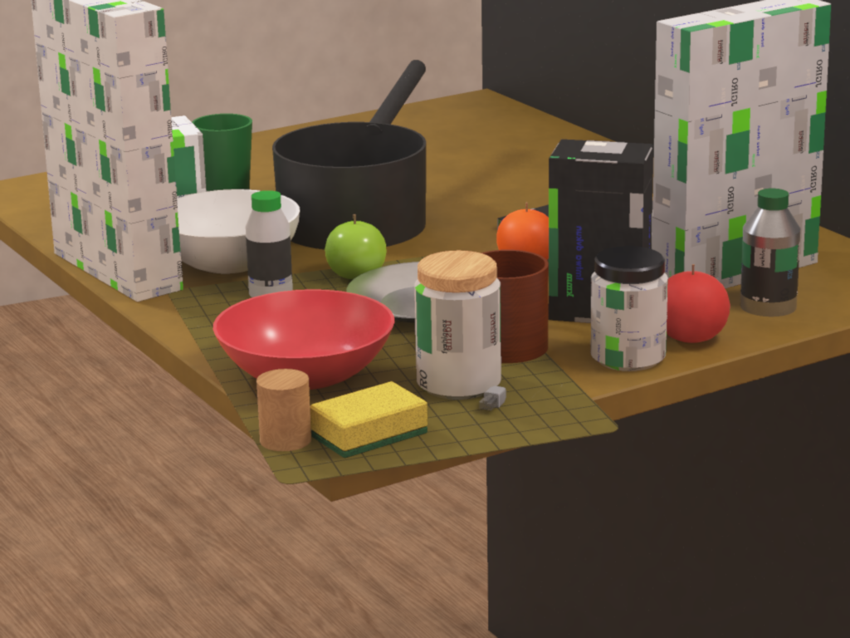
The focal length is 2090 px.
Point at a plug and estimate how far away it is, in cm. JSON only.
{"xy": [493, 398], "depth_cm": 186.6}
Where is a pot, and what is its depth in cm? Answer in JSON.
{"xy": [357, 188], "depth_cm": 223.3}
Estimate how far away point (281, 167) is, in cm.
226.6
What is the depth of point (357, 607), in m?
3.25
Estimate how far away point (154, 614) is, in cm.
324.0
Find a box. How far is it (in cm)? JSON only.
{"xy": [593, 215], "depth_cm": 201.1}
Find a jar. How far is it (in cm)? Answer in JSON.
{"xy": [628, 308], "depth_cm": 191.4}
